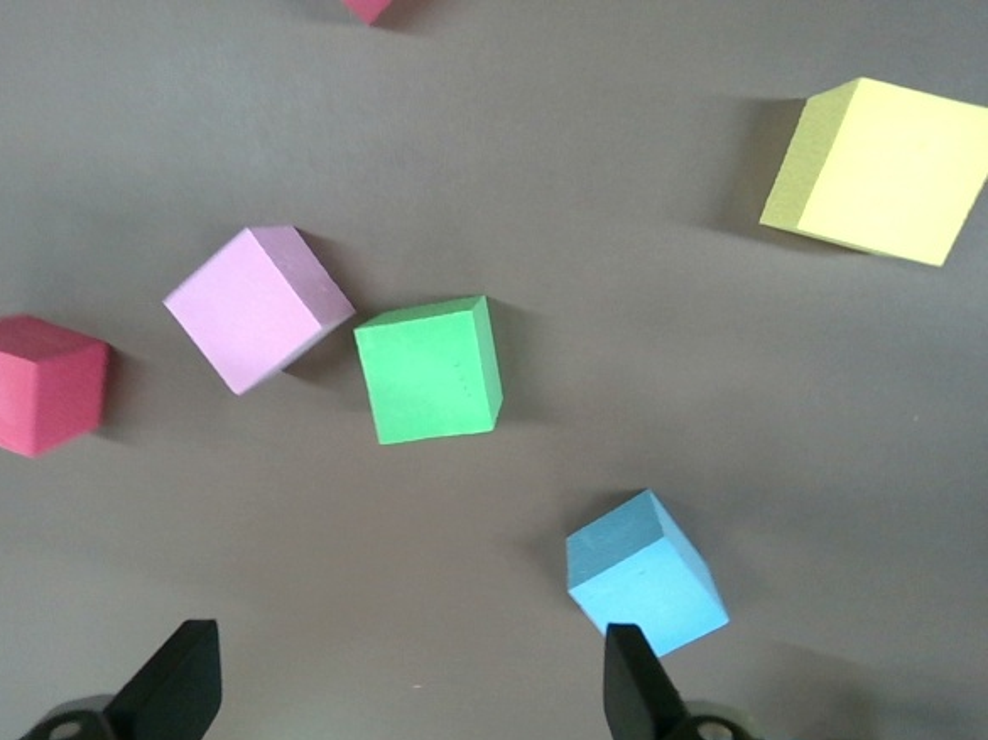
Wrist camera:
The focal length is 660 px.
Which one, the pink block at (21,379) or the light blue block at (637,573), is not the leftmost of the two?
the light blue block
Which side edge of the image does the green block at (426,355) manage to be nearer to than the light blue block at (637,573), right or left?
left
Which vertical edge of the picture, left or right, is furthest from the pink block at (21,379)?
right
